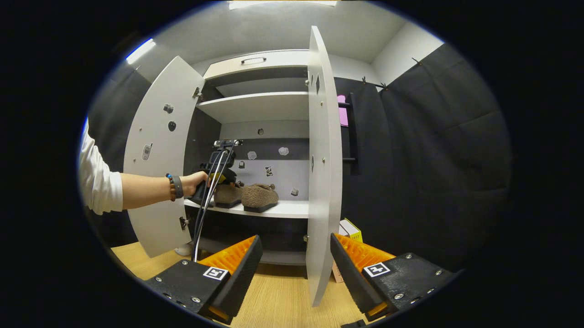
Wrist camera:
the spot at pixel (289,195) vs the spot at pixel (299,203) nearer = spot at pixel (299,203)
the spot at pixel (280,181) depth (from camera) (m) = 0.73
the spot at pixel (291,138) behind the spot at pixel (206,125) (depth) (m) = 0.15
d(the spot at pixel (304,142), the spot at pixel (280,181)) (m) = 0.26
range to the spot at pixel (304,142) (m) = 0.73
